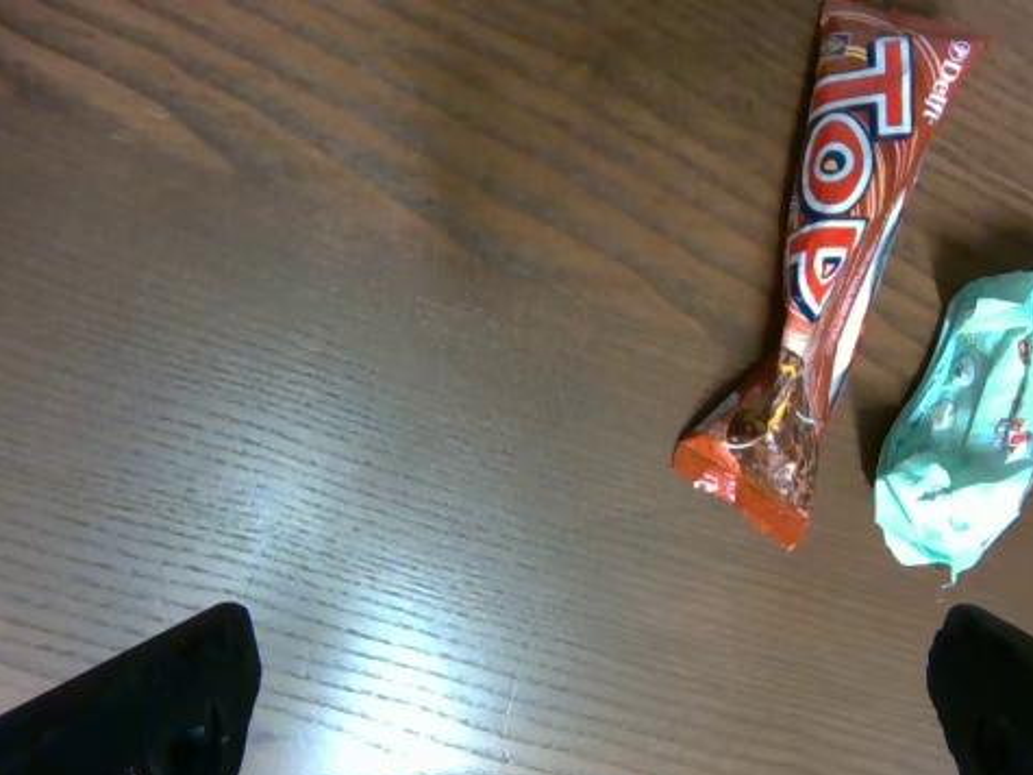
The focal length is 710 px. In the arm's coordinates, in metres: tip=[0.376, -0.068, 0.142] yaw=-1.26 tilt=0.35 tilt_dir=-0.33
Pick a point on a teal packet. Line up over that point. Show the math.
Teal packet: at (966, 449)
Going straight down, the gripper lands at: (494, 414)
Offset right in the image ≈ 0.160 m
Offset up in the image ≈ -0.010 m
Image right, in the arm's axes = (cos(yaw), sin(yaw)) = (cos(-1.26), sin(-1.26)) = (0.306, -0.952)
Image up, in the arm's axes = (-sin(yaw), cos(yaw)) = (0.952, 0.306)
Move = offset right * image right + offset up * image up = 0.160 * (0.306, -0.952) + (-0.010) * (0.952, 0.306) = (0.039, -0.155) m
New position = tip + move = (0.376, -0.068) + (0.039, -0.155) = (0.415, -0.223) m
Length of the move = sqrt(0.039^2 + (-0.155)^2) = 0.160 m
Lined up before the move (within 0.02 m)? 0.160 >= 0.02, so no
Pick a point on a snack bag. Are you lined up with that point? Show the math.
Snack bag: at (894, 62)
Going straight down, the gripper lands at: (494, 414)
Offset right in the image ≈ 0.121 m
Offset up in the image ≈ 0.114 m
Image right, in the arm's axes = (cos(yaw), sin(yaw)) = (cos(-1.26), sin(-1.26)) = (0.306, -0.952)
Image up, in the arm's axes = (-sin(yaw), cos(yaw)) = (0.952, 0.306)
Move = offset right * image right + offset up * image up = 0.121 * (0.306, -0.952) + 0.114 * (0.952, 0.306) = (0.146, -0.080) m
New position = tip + move = (0.376, -0.068) + (0.146, -0.080) = (0.522, -0.148) m
Length of the move = sqrt(0.146^2 + (-0.080)^2) = 0.166 m
Lined up (within 0.02 m)? 0.166 >= 0.02, so no
